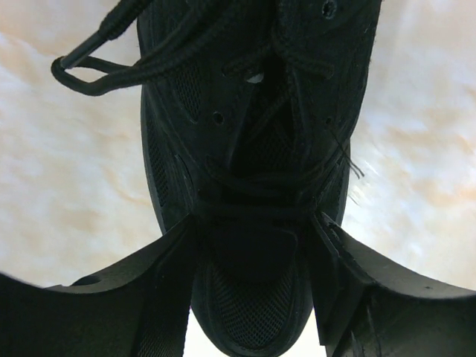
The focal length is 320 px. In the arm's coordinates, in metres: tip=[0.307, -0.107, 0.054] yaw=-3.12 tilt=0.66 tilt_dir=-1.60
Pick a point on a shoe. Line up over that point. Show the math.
Shoe: at (245, 145)
Going straight down, the gripper lands at: (256, 220)
Error right in the picture ≈ -0.005 m
Error up in the picture ≈ 0.037 m
Picture right, in the arm's axes = (cos(yaw), sin(yaw)) = (cos(-3.12), sin(-3.12)) = (-1.000, -0.022)
Picture up, in the arm's axes = (-sin(yaw), cos(yaw)) = (0.022, -1.000)
Move = error right * picture right + error up * picture up = -0.005 * (-1.000, -0.022) + 0.037 * (0.022, -1.000) = (0.006, -0.037) m
Target = tip + move = (0.307, -0.107) + (0.006, -0.037) = (0.313, -0.144) m
Distance to move = sqrt(0.006^2 + (-0.037)^2) = 0.037 m
Lined up to begin with (within 0.02 m)? 0.037 >= 0.02, so no
